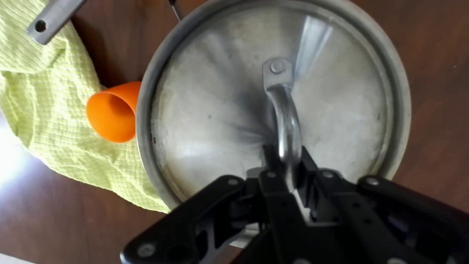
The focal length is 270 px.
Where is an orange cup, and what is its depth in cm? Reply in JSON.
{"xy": [111, 117], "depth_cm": 40.7}
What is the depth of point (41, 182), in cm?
60.0
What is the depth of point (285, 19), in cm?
17.9
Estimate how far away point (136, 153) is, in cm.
48.1
